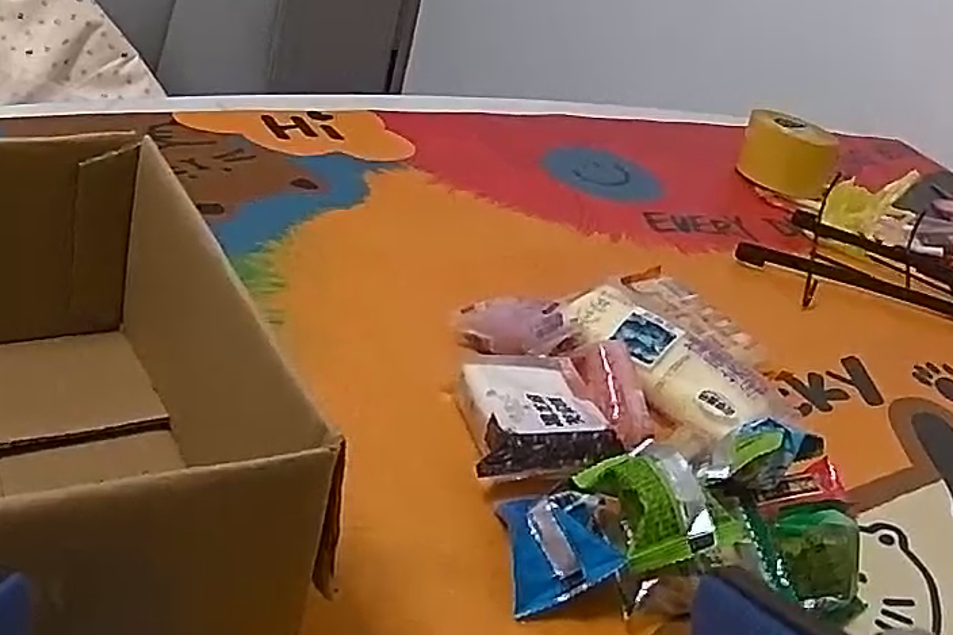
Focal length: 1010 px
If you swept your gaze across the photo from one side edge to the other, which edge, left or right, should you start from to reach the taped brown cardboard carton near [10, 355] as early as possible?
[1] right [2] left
2
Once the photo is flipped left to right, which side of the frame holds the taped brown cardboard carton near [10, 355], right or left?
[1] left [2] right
2
